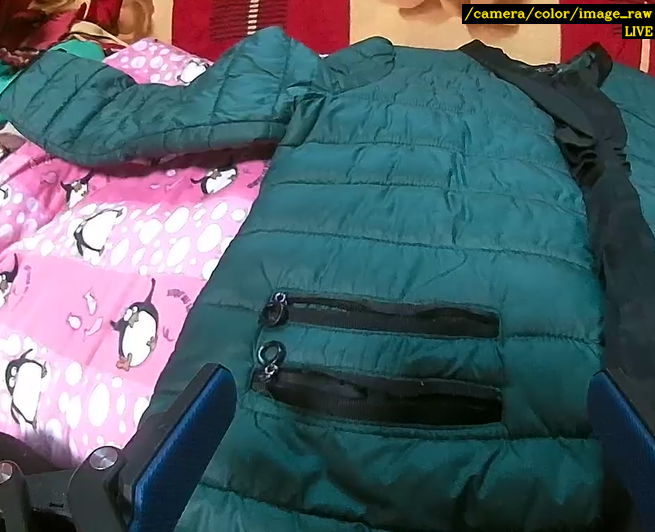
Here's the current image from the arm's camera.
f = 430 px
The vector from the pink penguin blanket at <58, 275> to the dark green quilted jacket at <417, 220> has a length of 10.9 inches.
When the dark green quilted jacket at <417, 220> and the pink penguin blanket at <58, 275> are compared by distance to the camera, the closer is the dark green quilted jacket.
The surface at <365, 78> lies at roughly 14.3 inches from the camera.
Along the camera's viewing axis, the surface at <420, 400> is 6.7 inches out.
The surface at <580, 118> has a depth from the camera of 11.5 inches.
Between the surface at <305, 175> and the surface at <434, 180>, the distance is 3.3 inches.
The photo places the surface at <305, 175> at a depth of 10.9 inches.
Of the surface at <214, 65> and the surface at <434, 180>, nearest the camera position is the surface at <434, 180>.
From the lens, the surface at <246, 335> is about 8.1 inches away.
